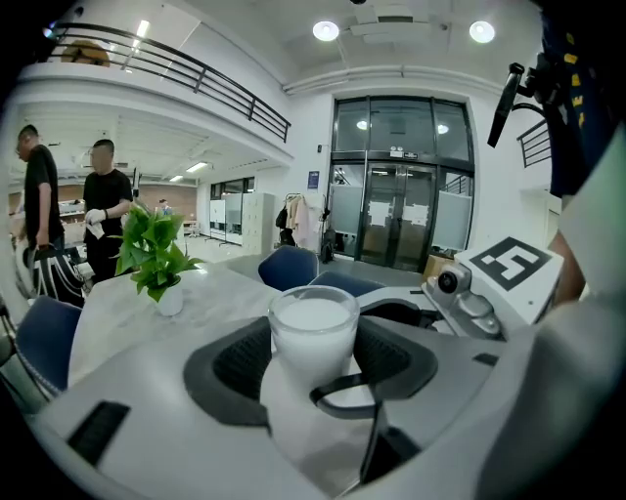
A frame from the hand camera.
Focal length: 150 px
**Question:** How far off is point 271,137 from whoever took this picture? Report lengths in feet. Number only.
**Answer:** 9.3

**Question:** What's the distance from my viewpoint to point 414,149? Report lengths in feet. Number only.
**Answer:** 8.8

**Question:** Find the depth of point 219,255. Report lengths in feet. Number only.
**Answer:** 12.8

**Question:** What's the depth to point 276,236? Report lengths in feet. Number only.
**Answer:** 13.9

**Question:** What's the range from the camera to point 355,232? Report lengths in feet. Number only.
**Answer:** 11.7

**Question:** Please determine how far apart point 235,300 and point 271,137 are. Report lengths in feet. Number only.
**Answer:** 11.9

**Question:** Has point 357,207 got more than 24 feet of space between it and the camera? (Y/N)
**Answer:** N

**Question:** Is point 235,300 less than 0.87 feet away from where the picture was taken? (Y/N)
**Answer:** N

